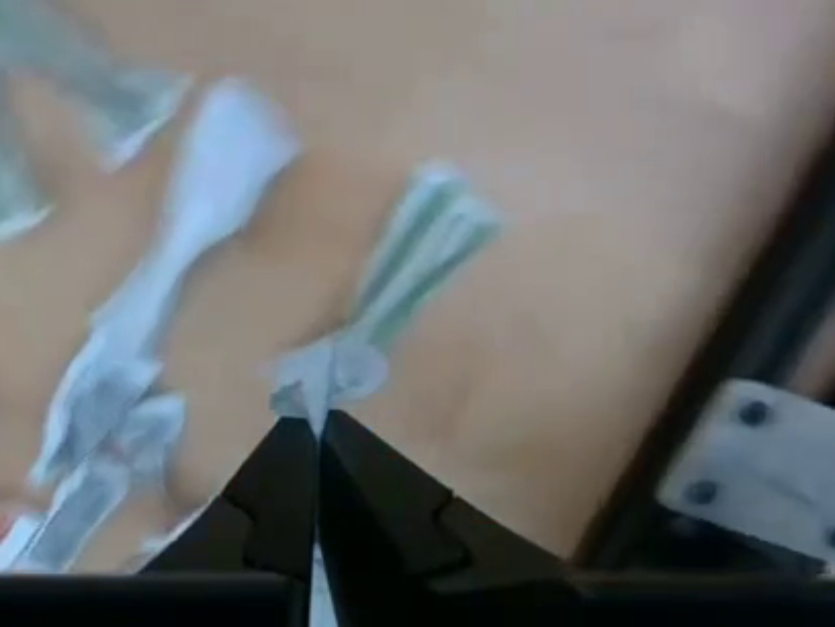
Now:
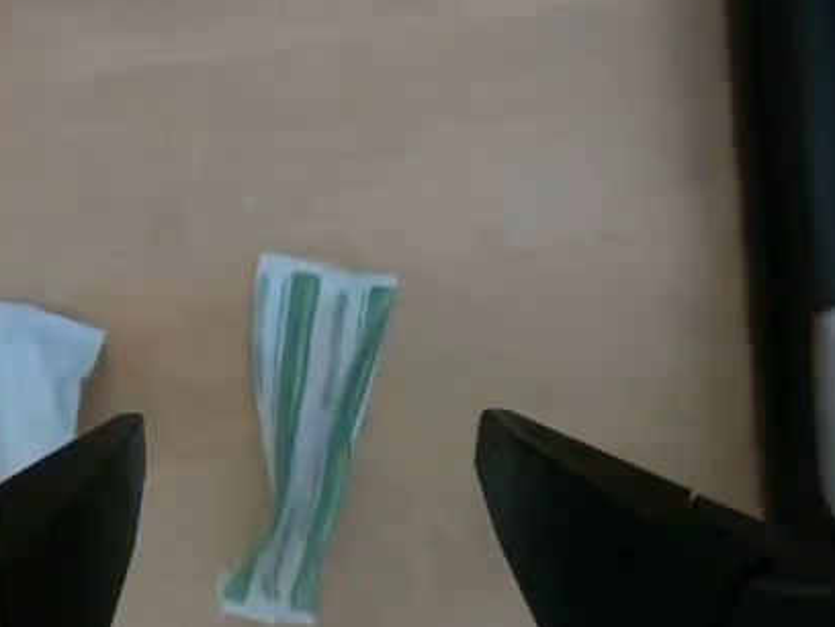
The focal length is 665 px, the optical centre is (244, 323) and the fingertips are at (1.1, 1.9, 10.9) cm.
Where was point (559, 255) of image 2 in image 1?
[604, 263]
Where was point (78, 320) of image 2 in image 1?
[284, 134]
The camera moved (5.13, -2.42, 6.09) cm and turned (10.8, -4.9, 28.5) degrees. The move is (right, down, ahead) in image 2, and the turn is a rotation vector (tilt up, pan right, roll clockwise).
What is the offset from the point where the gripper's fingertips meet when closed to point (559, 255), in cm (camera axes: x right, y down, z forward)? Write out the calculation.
In image 1: (604, 263)
Lens distortion: small
Corrected for the turn = (604, 263) rotated by (-10.8, 4.9, -28.5) degrees = (624, 201)
Parallax in x = 624 − 559 = 65 px
Pixels from centre = 624 − 244 = 380 px
Depth = (focal length × move right − pixels from centre × move ahead) ÷ parallax = (665 × 5.13 − 380 × 6.09) ÷ 65 = (3411.45 − 2314.2) ÷ 65 = 1097.25 ÷ 65 = 16.9 cm
Right of the camera = (x − centre x) × depth ÷ focal length = (559 − 244) × 16.9 ÷ 665 = 8.0 cm
Down from the camera = (y − centre y) × depth ÷ focal length = (255 − 323) × 16.9 ÷ 665 = -1.7 cm
From the fingertips = (right, down, depth) − fingertips = (8.0, -1.7, 16.9) − (1.1, 1.9, 10.9) = (6.9, -3.6, 6.0) cm
Between the fingers? no
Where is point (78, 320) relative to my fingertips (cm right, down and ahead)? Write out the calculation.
In image 1: (284, 134)
Lens distortion: small
Corrected for the turn = (284, 134) rotated by (-10.8, 4.9, -28.5) degrees = (275, 249)
Parallax in x = 275 − 78 = 197 px
Pixels from centre = 275 − 244 = 31 px
Depth = (focal length × move right − pixels from centre × move ahead) ÷ parallax = (665 × 5.13 − 31 × 6.09) ÷ 197 = (3411.45 − 188.79) ÷ 197 = 3222.66 ÷ 197 = 16.4 cm
Right of the camera = (x − centre x) × depth ÷ focal length = (78 − 244) × 16.4 ÷ 665 = -4.1 cm
Down from the camera = (y − centre y) × depth ÷ focal length = (320 − 323) × 16.4 ÷ 665 = -0.1 cm
From the fingertips = (right, down, depth) − fingertips = (-4.1, -0.1, 16.4) − (1.1, 1.9, 10.9) = (-5.2, -2.0, 5.5) cm
Between the fingers? no
